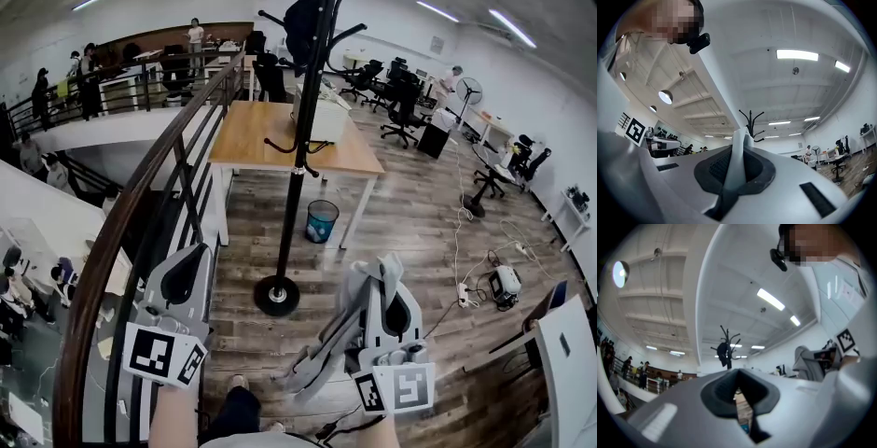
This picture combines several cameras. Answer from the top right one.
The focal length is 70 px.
measured depth of the point at (689, 128): 6.06 m
distance the point at (774, 113) to the grey cloth at (739, 150): 4.31 m
the grey cloth at (739, 150) range from camera: 0.09 m
depth gap the point at (772, 102) vs the point at (770, 64): 1.32 m
camera-to-point at (715, 88) distance: 1.06 m
